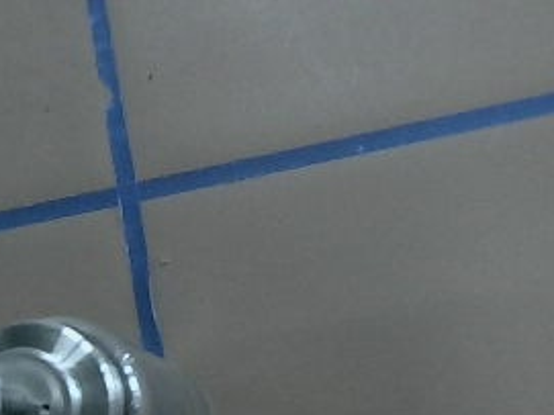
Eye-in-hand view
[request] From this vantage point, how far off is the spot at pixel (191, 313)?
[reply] around 44.2 centimeters
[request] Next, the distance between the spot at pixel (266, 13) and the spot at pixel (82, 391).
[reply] around 26.1 centimeters
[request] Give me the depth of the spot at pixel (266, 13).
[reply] around 47.5 centimeters
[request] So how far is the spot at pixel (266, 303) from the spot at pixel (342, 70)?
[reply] around 12.0 centimeters
